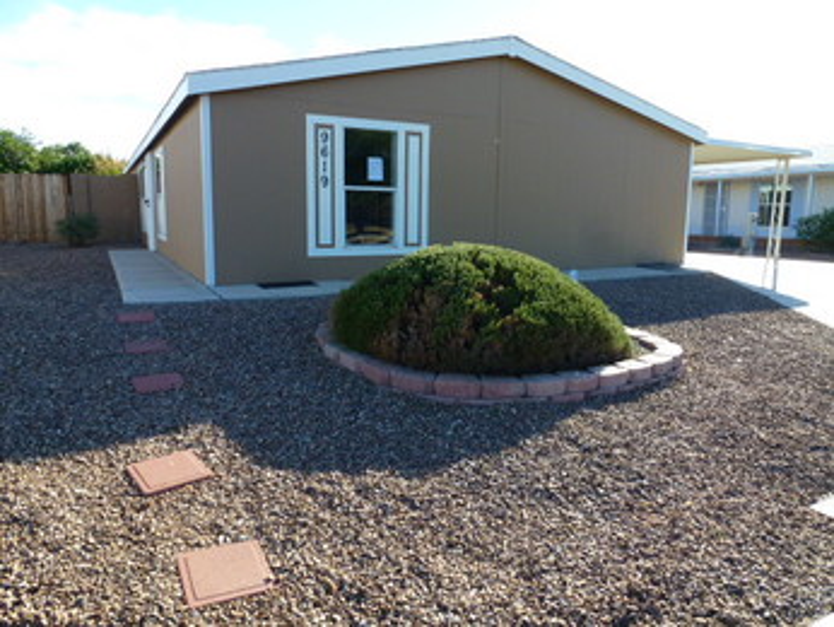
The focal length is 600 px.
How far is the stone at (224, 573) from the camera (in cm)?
229.7
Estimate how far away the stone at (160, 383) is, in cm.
407.6
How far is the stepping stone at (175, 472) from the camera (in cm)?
297.2
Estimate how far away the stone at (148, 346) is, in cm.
474.6
